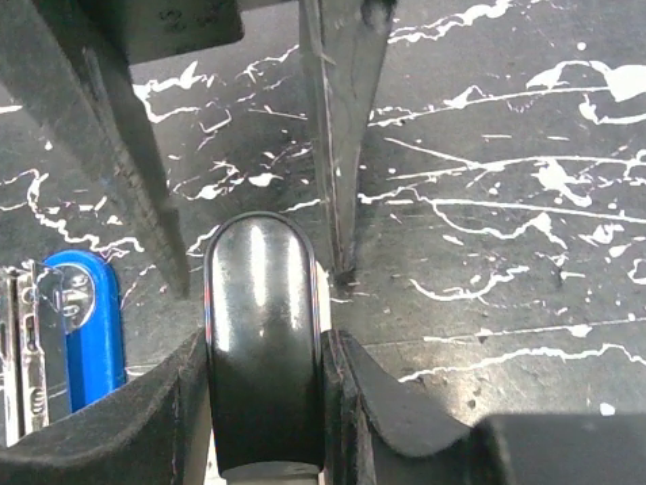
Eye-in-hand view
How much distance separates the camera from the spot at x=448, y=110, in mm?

213

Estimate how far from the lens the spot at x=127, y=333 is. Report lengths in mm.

201

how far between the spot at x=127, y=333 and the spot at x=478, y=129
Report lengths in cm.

16

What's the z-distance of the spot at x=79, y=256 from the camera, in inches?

8

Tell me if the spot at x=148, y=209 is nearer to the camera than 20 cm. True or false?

True.

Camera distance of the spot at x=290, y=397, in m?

0.12

